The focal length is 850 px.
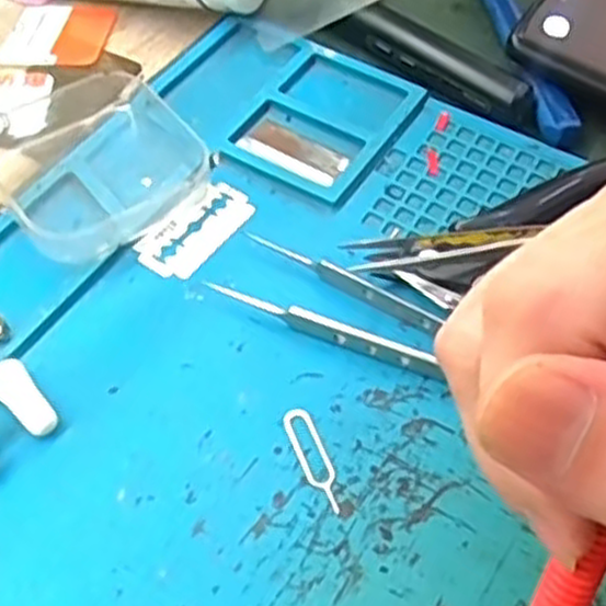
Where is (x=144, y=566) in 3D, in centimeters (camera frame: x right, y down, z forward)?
(-4.0, 6.7, 21.6)

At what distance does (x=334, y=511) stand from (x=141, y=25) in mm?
225

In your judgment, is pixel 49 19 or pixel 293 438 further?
pixel 49 19

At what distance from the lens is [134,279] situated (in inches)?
10.65

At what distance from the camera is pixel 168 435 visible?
23.9 cm

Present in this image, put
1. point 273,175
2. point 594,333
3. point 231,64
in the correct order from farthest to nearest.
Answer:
point 231,64 > point 273,175 > point 594,333

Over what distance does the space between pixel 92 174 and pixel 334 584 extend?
0.16 metres

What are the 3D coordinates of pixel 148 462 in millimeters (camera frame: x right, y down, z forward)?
(-42, 44, 233)

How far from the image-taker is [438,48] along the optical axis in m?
0.32

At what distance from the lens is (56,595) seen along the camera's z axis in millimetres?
212

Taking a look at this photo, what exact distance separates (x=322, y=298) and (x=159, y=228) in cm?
6.1

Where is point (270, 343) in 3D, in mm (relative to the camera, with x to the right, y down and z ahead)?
(-10, 12, 256)

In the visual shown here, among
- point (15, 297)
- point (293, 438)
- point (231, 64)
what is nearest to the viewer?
point (293, 438)

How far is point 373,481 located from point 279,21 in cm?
19.8

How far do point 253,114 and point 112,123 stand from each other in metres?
0.05

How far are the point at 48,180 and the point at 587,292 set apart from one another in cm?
21.1

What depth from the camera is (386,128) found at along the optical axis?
1.002 feet

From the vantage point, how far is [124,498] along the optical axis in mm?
227

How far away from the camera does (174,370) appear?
25.0 centimetres

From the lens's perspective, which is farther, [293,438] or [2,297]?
[2,297]

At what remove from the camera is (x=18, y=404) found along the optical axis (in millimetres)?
237

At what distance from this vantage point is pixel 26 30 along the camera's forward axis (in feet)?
1.16

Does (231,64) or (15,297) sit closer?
(15,297)
